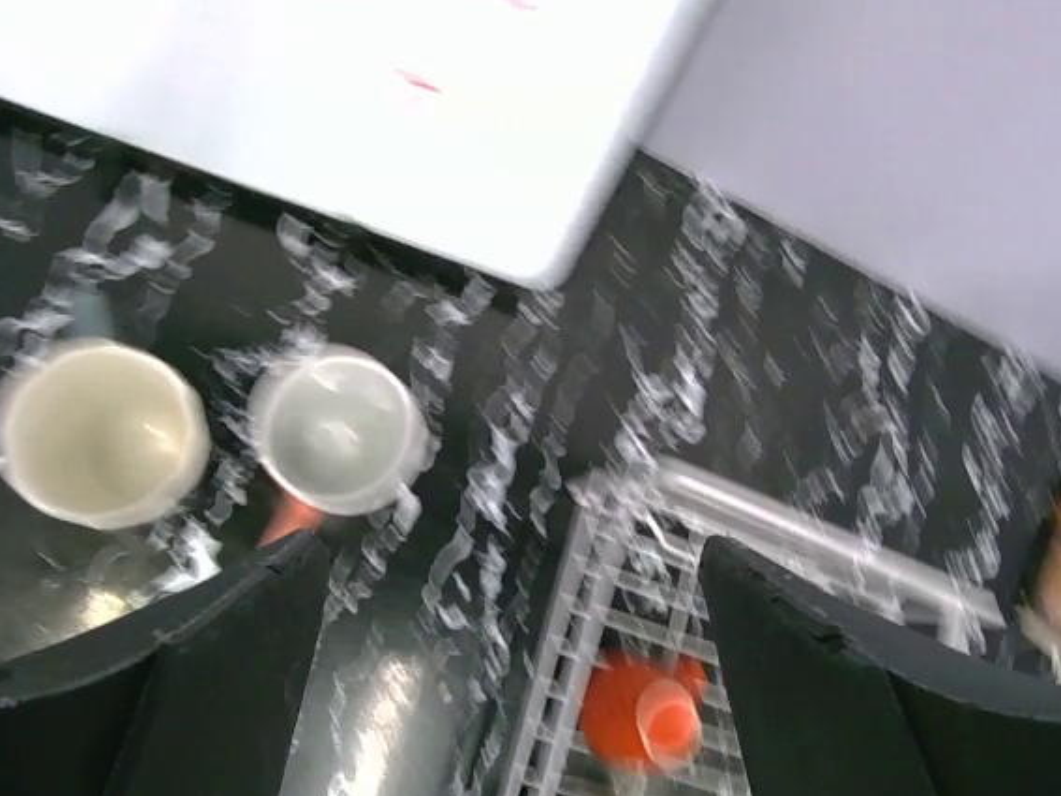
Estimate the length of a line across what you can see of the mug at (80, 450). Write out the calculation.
Real size ≈ 8.1 cm
Edges: (29, 502), (165, 366)
Apparent size = √((165 - 29)² + (502 - 366)²) = 192 px
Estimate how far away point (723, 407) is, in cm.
57.4
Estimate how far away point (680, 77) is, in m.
0.518
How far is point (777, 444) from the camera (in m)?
0.586
